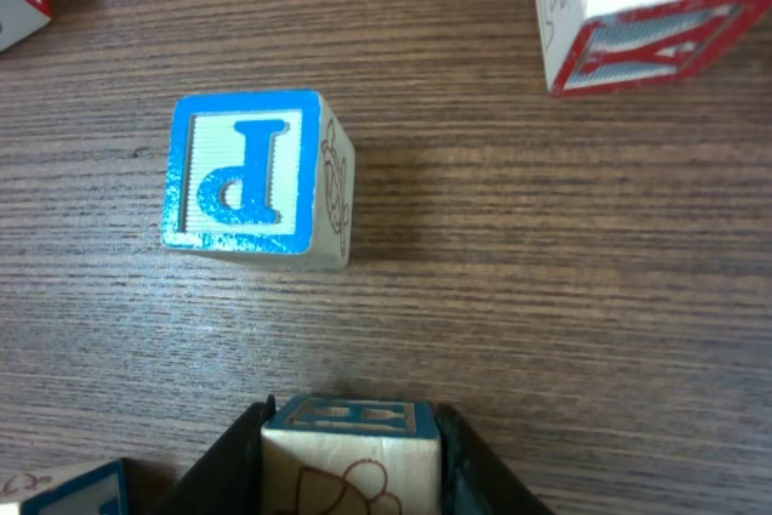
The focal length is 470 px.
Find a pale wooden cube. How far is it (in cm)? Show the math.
Position in the image: (350, 459)
Edge pixels: (262, 454), (441, 454)
Span in the image = 441 - 262 = 179 px
Physical span ~ 3.0 cm
Depth = focal length * physical span / span in the image = 470 * 3.0 / 179 = 7.9 cm
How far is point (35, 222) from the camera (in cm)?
13.1
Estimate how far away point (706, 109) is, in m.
0.098
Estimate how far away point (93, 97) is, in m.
0.132
